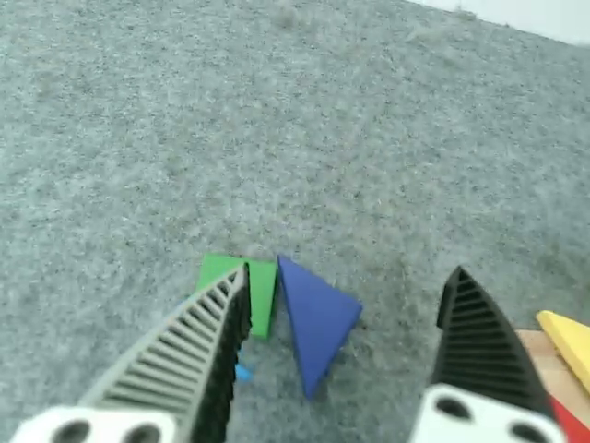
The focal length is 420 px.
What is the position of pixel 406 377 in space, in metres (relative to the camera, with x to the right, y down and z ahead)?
(0.051, 0.071, 0.193)

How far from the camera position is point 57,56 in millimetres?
260

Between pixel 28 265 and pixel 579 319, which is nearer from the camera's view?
pixel 28 265

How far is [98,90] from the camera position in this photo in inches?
9.89

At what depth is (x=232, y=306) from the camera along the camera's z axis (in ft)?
0.35

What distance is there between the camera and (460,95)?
31.5 cm

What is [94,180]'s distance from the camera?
218 mm

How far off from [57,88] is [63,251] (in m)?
0.11

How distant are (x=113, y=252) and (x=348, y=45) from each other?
0.764 feet

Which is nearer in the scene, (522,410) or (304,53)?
(522,410)

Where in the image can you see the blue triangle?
(315, 317)

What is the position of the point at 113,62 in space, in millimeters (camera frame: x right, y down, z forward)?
(-116, -103, 266)

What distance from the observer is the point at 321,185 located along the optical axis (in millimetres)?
244

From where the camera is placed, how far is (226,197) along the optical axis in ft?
0.75

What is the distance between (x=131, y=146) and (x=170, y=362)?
0.583 feet

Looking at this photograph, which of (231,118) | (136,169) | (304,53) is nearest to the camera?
(136,169)

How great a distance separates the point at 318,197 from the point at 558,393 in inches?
5.91

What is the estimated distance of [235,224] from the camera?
8.65 inches
